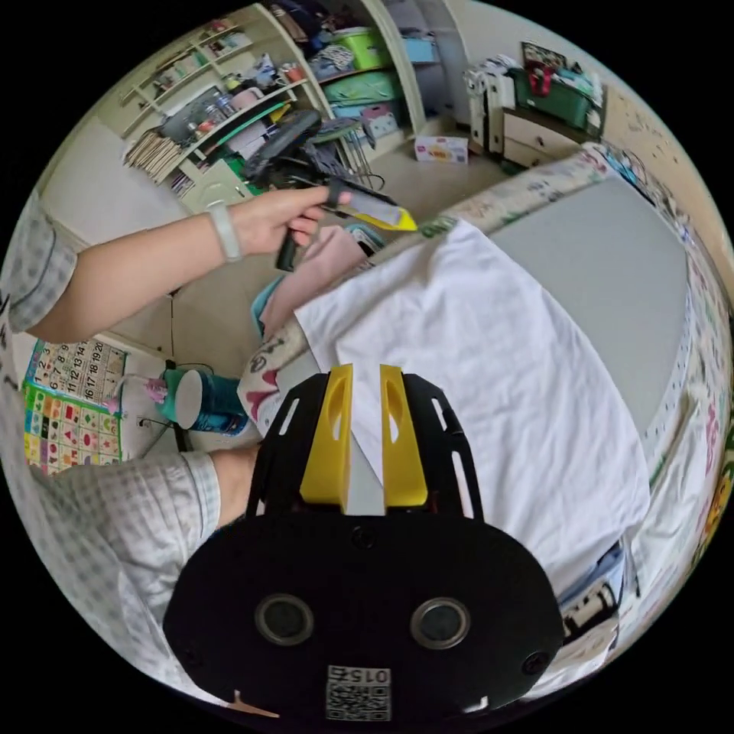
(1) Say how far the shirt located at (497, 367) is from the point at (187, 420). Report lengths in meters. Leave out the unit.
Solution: 1.114
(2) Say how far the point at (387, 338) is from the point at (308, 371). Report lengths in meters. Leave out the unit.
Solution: 0.134
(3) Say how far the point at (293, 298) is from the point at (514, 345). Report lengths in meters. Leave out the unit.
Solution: 0.562
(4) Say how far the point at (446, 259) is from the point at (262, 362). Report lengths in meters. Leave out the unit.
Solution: 0.368
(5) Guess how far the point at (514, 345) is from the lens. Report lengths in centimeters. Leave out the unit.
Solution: 26.1
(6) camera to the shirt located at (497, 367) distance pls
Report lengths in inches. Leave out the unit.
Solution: 10.3
